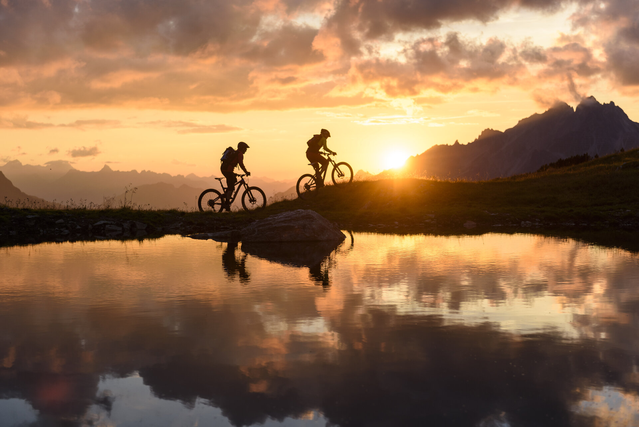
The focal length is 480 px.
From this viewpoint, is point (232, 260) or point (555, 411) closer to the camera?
point (555, 411)

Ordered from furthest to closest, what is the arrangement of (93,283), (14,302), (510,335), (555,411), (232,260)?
(232,260) → (93,283) → (14,302) → (510,335) → (555,411)

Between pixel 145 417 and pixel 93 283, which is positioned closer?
pixel 145 417

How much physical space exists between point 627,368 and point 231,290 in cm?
597

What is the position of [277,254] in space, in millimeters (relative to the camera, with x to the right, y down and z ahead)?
(-1193, 1170, 13562)

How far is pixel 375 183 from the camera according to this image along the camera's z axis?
104 feet

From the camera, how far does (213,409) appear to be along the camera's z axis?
13.3 ft

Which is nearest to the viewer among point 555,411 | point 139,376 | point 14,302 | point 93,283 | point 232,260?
point 555,411

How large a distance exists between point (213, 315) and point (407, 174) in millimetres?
30950

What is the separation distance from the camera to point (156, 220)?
22.4m

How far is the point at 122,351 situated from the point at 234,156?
17.3 m

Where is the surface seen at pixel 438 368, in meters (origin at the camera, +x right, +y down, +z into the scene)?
(1.20, 1.55, 4.81)

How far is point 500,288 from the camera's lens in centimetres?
859

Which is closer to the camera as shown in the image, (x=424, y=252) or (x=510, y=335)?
(x=510, y=335)

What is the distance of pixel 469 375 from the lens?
15.2 feet

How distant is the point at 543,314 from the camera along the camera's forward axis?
268 inches

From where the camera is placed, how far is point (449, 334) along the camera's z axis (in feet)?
19.3

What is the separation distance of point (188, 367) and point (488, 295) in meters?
5.20

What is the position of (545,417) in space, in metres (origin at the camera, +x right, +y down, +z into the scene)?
(1.83, 1.65, 3.87)

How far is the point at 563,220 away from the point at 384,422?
2475cm

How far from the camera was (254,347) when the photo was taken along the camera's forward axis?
18.0 feet

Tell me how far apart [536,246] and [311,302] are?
1020 cm

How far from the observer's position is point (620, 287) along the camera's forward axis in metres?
8.70
